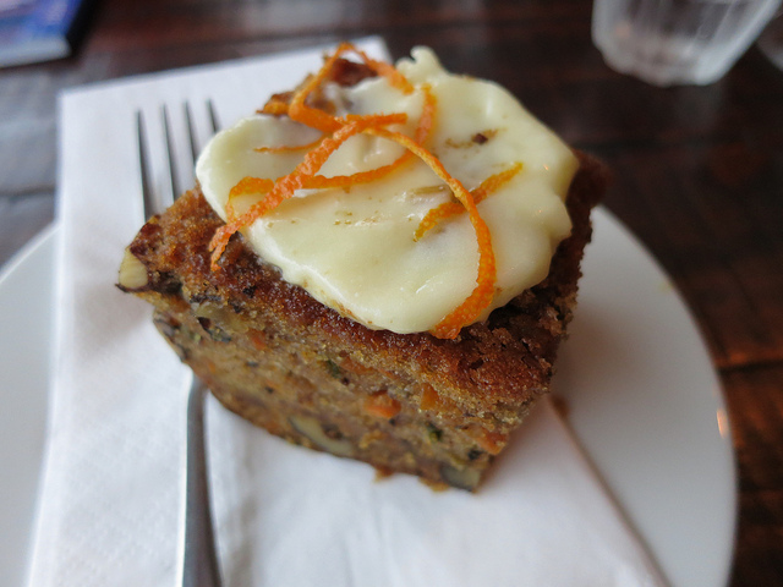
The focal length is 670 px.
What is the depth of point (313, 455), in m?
0.125
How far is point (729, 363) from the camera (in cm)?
14.3
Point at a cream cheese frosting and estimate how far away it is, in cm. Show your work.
Position in the image: (394, 206)
Edge pixels: (214, 206), (567, 191)
Apparent span = √((567 − 214)² + (206 − 191)²) = 353 px
True span ≈ 5.5 cm
Distance = focal length × true span / apparent span = 670 × 5.5 / 353 = 10.4 cm
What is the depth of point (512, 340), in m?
0.100
